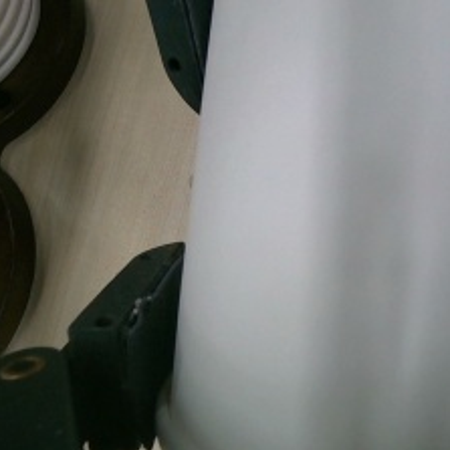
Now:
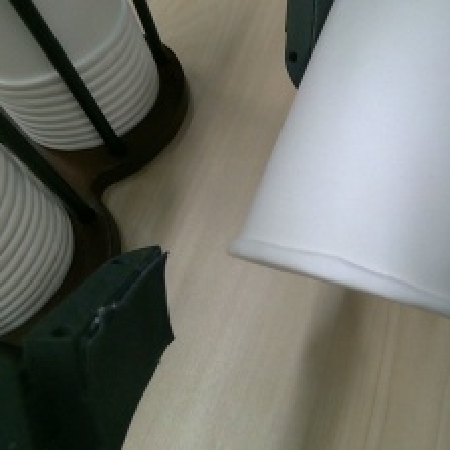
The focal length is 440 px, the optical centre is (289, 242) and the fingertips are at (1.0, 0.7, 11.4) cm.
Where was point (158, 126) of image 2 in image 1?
[48, 58]
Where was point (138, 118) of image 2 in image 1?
[17, 54]
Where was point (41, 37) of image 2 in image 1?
out of view
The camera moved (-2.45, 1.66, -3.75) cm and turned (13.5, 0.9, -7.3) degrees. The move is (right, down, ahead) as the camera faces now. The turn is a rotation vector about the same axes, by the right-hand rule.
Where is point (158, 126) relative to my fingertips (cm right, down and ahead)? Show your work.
Same point in image 1: (48, 58)
Lens distortion: small
Corrected for the turn = (48, 58) rotated by (-13.5, -0.9, 7.3) degrees = (74, 143)
Parallax in x = 74 - 158 = -84 px
Pixels from centre = 74 - 289 = -215 px
Depth = (focal length * move right - pixels from centre * move ahead) / parallax = (440 * (-2.45) - (-215) * (-3.75)) / (-84) = (-1078 - 806.25) / (-84) = -1884.25 / (-84) = 22.4 cm
Right of the camera = (x - centre x) * depth / focal length = (158 - 289) * 22.4 / 440 = -6.7 cm
Down from the camera = (y - centre y) * depth / focal length = (126 - 242) * 22.4 / 440 = -5.9 cm
Offset = (right, down, depth) - fingertips = (-6.7, -5.9, 22.4) - (1.0, 0.7, 11.4) = (-7.7, -6.6, 11.0) cm
Is that point where the fingertips would close? no
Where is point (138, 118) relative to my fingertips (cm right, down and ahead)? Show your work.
Same point in image 1: (17, 54)
Lens distortion: small
Corrected for the turn = (17, 54) rotated by (-13.5, -0.9, 7.3) degrees = (47, 136)
Parallax in x = 47 - 138 = -91 px
Pixels from centre = 47 - 289 = -242 px
Depth = (focal length * move right - pixels from centre * move ahead) / parallax = (440 * (-2.45) - (-242) * (-3.75)) / (-91) = (-1078 - 907.5) / (-91) = -1985.5 / (-91) = 21.8 cm
Right of the camera = (x - centre x) * depth / focal length = (138 - 289) * 21.8 / 440 = -7.5 cm
Down from the camera = (y - centre y) * depth / focal length = (118 - 242) * 21.8 / 440 = -6.1 cm
Offset = (right, down, depth) - fingertips = (-7.5, -6.1, 21.8) - (1.0, 0.7, 11.4) = (-8.5, -6.8, 10.4) cm
Is that point where the fingertips would close? no
